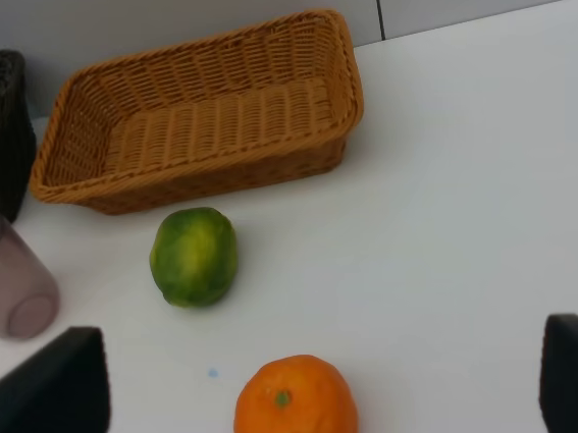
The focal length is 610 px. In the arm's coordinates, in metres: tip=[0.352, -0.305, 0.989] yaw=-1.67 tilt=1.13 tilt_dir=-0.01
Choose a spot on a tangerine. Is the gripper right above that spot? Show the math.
Tangerine: at (293, 399)
Spot straight below the gripper: below the picture
Gap right in the picture ~ -0.045 m
Gap up in the picture ~ 0.073 m
Picture right, in the arm's axes = (cos(yaw), sin(yaw)) = (cos(-1.67), sin(-1.67)) = (-0.099, -0.995)
Picture up, in the arm's axes = (-sin(yaw), cos(yaw)) = (0.995, -0.099)
Move = gap right * picture right + gap up * picture up = -0.045 * (-0.099, -0.995) + 0.073 * (0.995, -0.099) = (0.077, 0.038) m
Target = tip + move = (0.352, -0.305) + (0.077, 0.038) = (0.429, -0.267) m
Length of the move = sqrt(0.077**2 + 0.038**2) = 0.086 m
Lined up (within 0.02 m)? 0.086 >= 0.02, so no
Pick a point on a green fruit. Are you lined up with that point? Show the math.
Green fruit: at (193, 257)
Spot straight below the gripper: below the picture
Gap right in the picture ~ -0.116 m
Gap up in the picture ~ 0.181 m
Picture right, in the arm's axes = (cos(yaw), sin(yaw)) = (cos(-1.67), sin(-1.67)) = (-0.099, -0.995)
Picture up, in the arm's axes = (-sin(yaw), cos(yaw)) = (0.995, -0.099)
Move = gap right * picture right + gap up * picture up = -0.116 * (-0.099, -0.995) + 0.181 * (0.995, -0.099) = (0.192, 0.098) m
Target = tip + move = (0.352, -0.305) + (0.192, 0.098) = (0.544, -0.207) m
Length of the move = sqrt(0.192**2 + 0.098**2) = 0.216 m
Lined up (within 0.02 m)? 0.216 >= 0.02, so no
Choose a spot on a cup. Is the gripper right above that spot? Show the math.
Cup: at (13, 289)
Spot straight below the gripper: below the picture
Gap right in the picture ~ -0.236 m
Gap up in the picture ~ 0.171 m
Picture right, in the arm's axes = (cos(yaw), sin(yaw)) = (cos(-1.67), sin(-1.67)) = (-0.099, -0.995)
Picture up, in the arm's axes = (-sin(yaw), cos(yaw)) = (0.995, -0.099)
Move = gap right * picture right + gap up * picture up = -0.236 * (-0.099, -0.995) + 0.171 * (0.995, -0.099) = (0.194, 0.218) m
Target = tip + move = (0.352, -0.305) + (0.194, 0.218) = (0.546, -0.087) m
Length of the move = sqrt(0.194**2 + 0.218**2) = 0.292 m
Lined up (within 0.02 m)? 0.292 >= 0.02, so no
